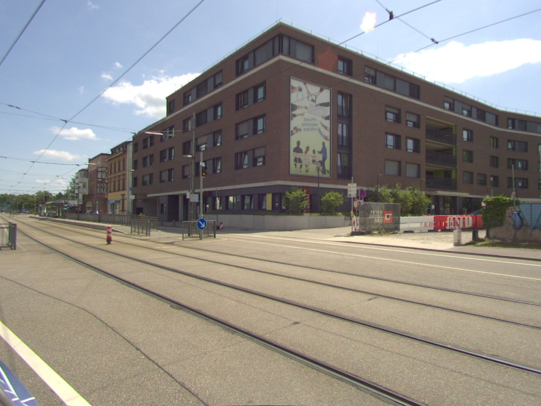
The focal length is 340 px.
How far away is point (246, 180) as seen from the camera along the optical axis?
1270 inches

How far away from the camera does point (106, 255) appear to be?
11617mm

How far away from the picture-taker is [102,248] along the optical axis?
14.0 m

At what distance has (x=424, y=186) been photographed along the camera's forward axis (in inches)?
1608

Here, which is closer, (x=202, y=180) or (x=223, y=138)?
(x=223, y=138)

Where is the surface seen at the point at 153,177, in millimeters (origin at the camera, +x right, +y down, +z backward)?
(-17736, -3763, -51042)

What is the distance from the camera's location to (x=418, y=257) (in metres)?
11.3

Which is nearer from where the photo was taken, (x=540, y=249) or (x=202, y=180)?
(x=540, y=249)

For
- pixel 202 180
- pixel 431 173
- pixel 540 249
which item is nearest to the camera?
pixel 540 249

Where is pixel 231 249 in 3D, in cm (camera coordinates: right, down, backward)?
(-158, 179, -1345)

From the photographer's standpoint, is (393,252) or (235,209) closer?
(393,252)

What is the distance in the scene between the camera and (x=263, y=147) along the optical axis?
30.8 m

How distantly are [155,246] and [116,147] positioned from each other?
2376 inches

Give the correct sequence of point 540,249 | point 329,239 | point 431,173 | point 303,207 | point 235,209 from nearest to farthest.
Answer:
point 540,249
point 329,239
point 303,207
point 235,209
point 431,173

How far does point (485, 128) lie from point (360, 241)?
44.5 meters

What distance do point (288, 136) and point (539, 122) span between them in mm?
52026

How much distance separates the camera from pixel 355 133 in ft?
112

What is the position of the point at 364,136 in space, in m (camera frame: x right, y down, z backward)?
(9.67, -6.63, -34.80)

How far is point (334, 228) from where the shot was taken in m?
28.1

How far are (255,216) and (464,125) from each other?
1377 inches

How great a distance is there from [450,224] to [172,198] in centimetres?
3562

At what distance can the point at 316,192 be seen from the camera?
31.0m

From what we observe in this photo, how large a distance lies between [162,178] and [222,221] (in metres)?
19.9
